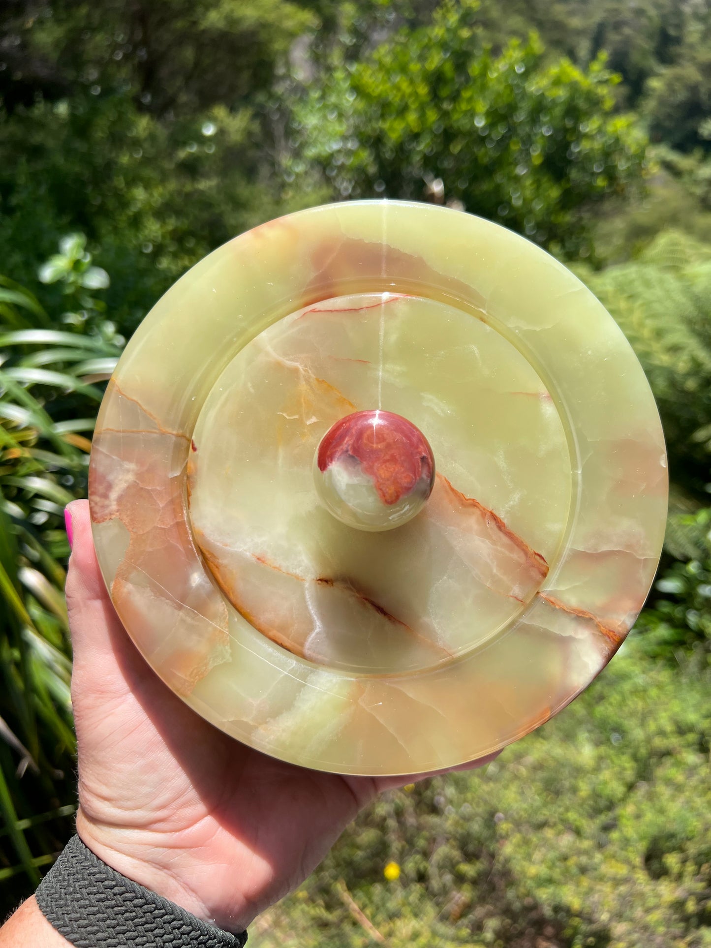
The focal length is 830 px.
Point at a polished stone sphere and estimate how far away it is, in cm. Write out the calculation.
Location: (374, 470)
Edges: (320, 443), (427, 497)
Apparent size = √((427 - 320)² + (497 - 443)²) = 120 px
Actual size ≈ 3.4 cm
Distance from the camera = focal length × actual size / apparent size = 830 × 3.4 / 120 = 23.5 cm
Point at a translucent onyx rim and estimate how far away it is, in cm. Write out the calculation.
Location: (578, 400)
Edges: (256, 229), (559, 708)
Apparent size = √((559 - 256)² + (708 - 229)²) = 567 px
Actual size ≈ 17.5 cm
Distance from the camera = focal length × actual size / apparent size = 830 × 17.5 / 567 = 25.6 cm
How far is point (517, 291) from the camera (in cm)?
25.9
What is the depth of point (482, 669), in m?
0.254
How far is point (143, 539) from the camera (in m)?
0.254
